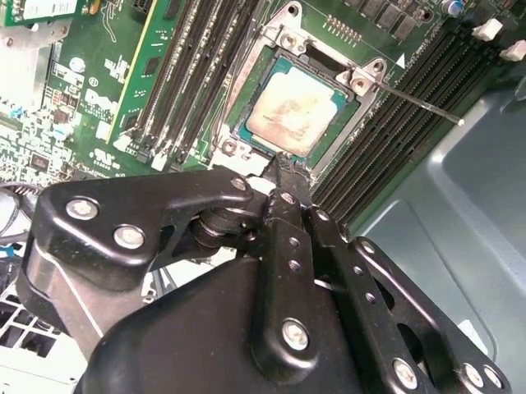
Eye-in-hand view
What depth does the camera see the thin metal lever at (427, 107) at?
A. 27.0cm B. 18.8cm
B.
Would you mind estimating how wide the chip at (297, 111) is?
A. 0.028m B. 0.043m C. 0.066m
B.
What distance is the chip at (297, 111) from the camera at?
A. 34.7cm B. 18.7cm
B.
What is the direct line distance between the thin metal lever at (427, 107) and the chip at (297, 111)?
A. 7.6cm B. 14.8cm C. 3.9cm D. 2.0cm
A.
